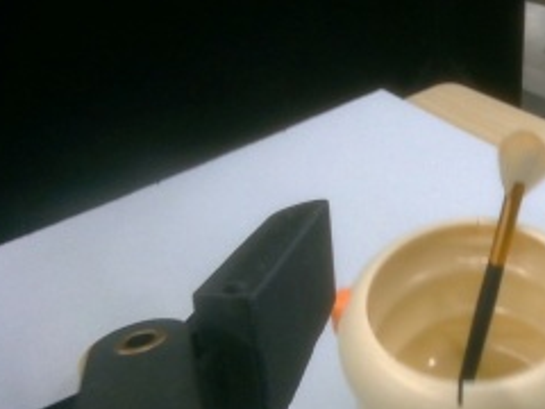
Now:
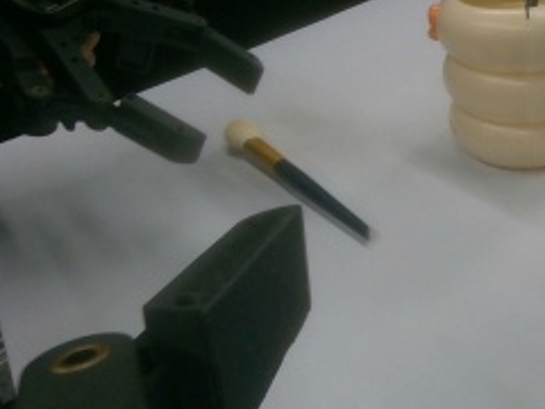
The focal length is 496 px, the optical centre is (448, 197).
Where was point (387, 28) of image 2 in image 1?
[344, 160]
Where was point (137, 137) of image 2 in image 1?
out of view
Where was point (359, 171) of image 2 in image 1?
out of view
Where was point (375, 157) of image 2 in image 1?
out of view
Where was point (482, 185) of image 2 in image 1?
out of view
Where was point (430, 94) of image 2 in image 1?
hidden
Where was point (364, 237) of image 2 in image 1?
out of view
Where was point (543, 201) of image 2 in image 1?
out of view
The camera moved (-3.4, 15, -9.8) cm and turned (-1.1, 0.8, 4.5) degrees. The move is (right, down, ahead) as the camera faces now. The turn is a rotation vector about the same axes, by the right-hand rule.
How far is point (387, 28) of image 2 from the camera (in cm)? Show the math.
Match in image 1: (344, 160)
Lens distortion: small
Corrected for the turn = (344, 160) rotated by (1.1, -0.8, -4.5) degrees = (334, 159)
Shift in y = 159 − 28 = 131 px
Pixels from centre = 159 − 197 = -38 px
Depth = (focal length × move down − pixels from centre × move ahead) ÷ shift = (496 × 15 − (-38) × (-9.8)) ÷ 131 = (7440 − 372.4) ÷ 131 = 7067.6 ÷ 131 = 54.0 cm
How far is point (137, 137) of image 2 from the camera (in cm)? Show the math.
Match in image 1: out of view, so can't triangulate
Estimated depth ≈ 24.4 cm
